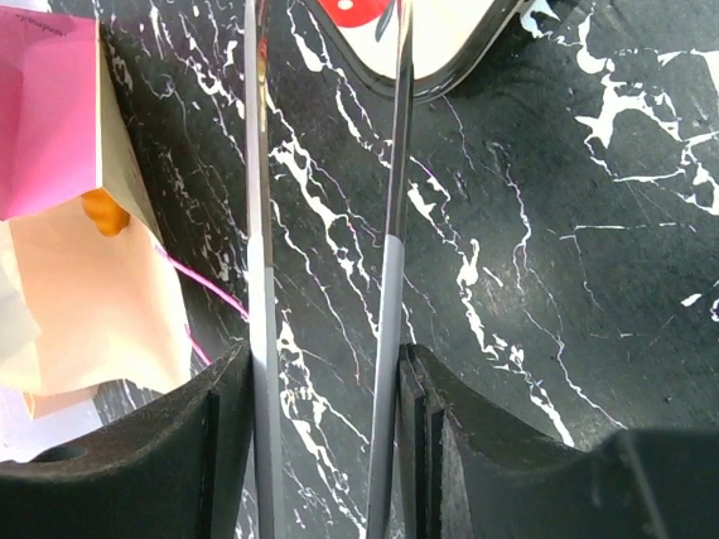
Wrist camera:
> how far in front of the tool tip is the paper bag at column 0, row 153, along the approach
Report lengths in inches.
7.9 inches
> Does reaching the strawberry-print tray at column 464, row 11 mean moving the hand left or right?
right
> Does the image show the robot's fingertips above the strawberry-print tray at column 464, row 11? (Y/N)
N
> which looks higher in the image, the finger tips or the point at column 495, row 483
the finger tips
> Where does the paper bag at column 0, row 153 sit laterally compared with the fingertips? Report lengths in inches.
left: 8.2 inches
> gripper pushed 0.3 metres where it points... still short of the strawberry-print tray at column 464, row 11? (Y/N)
N
